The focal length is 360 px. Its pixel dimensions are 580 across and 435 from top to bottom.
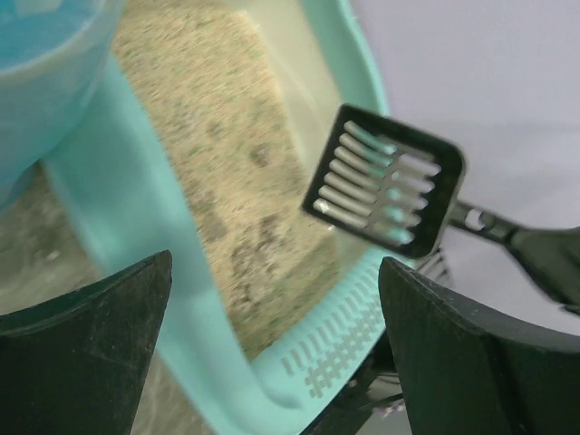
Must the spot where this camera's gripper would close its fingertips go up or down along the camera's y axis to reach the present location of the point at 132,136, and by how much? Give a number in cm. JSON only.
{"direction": "up", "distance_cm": 6.6}

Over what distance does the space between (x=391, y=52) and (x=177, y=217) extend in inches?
24.46

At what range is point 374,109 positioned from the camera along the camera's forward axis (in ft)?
1.260

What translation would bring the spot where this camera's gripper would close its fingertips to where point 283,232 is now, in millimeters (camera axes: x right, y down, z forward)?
(-1, -1, 309)

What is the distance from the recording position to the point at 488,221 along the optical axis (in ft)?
0.898

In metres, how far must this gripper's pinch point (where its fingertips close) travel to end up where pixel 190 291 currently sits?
0.102

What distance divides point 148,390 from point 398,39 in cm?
68.6

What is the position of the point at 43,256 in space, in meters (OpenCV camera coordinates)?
(-0.204, 0.031, 0.292)

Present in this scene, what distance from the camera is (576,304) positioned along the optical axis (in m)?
0.272

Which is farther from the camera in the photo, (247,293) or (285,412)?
(247,293)

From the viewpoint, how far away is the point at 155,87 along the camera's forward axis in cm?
36.3

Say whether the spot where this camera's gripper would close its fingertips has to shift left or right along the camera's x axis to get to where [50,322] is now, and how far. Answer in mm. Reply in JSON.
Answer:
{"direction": "left", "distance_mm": 47}

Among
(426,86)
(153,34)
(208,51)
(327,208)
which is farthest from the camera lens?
(426,86)

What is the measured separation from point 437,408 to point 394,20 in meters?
0.720

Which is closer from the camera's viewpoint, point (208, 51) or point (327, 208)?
point (327, 208)

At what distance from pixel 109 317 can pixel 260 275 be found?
0.328 meters

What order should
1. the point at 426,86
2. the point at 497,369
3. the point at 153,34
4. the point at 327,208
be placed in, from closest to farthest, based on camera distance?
the point at 497,369, the point at 327,208, the point at 153,34, the point at 426,86

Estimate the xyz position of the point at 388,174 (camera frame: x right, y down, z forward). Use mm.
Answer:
(80, -36, 285)

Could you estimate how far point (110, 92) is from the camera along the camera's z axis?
0.195m

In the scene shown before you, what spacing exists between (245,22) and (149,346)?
0.432 meters

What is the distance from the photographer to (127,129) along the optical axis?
202 millimetres

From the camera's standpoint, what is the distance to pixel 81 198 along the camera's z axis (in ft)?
0.750

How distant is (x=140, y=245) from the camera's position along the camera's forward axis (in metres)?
0.223

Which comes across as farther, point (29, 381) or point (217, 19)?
point (217, 19)

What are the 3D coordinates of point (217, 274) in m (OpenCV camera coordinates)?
(-0.077, 0.059, 0.388)

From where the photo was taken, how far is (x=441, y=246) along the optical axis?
749 mm

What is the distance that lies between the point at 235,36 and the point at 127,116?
287 millimetres
